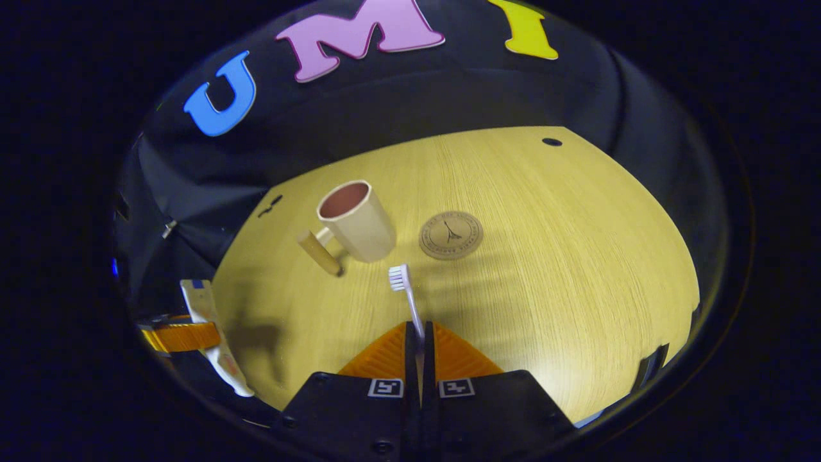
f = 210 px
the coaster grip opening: 0.089 metres
